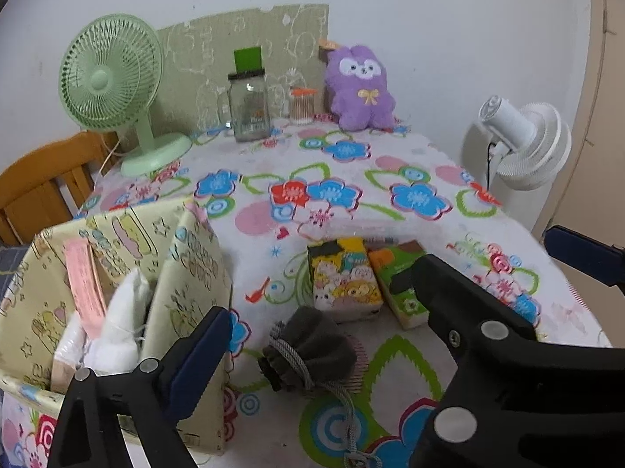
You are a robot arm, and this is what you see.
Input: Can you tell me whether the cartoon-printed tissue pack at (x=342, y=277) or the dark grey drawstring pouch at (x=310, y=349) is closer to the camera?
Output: Should be the dark grey drawstring pouch.
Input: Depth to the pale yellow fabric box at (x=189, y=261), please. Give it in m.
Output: Maybe 0.142 meters.
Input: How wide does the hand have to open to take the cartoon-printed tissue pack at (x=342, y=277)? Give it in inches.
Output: About 2.0 inches across.
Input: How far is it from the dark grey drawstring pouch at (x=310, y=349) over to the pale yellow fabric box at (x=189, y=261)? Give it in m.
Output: About 0.090 meters.
